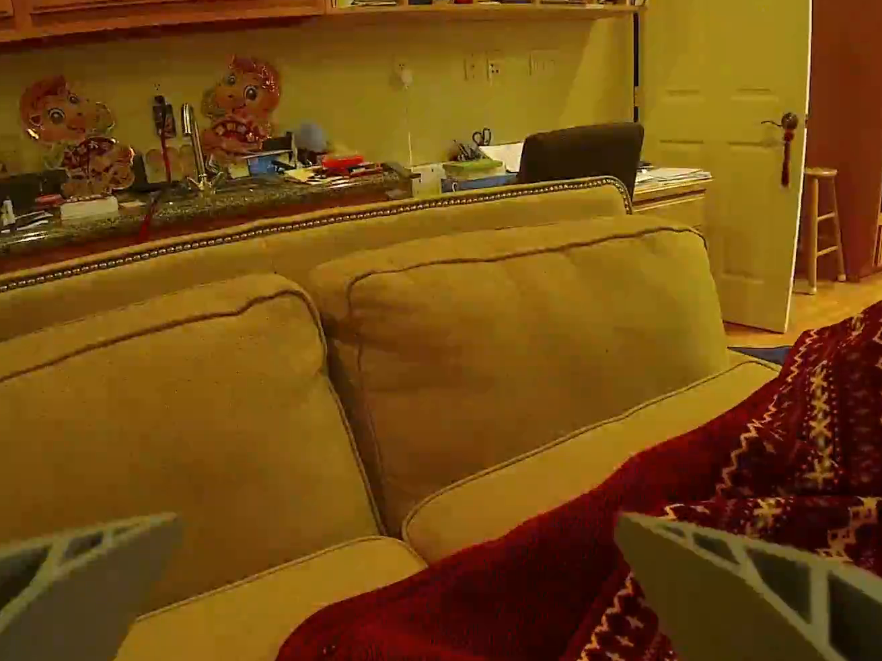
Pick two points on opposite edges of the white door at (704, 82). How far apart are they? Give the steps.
Physical span ≈ 70.9 cm
Endpoints: (639, 81), (809, 84)
Span in the image = √((809 − 639)² + (84 − 81)²) = 170 px
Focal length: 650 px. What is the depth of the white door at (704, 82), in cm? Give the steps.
Depth = focal length × physical span / span in the image = 650 × 70.9 / 170 = 271.1 cm
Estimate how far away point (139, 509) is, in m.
0.602
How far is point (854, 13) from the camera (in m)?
2.829
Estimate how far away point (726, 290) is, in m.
2.826
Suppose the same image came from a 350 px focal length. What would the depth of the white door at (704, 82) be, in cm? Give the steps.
Depth = focal length × physical span / span in the image = 350 × 70.9 / 170 = 146.0 cm
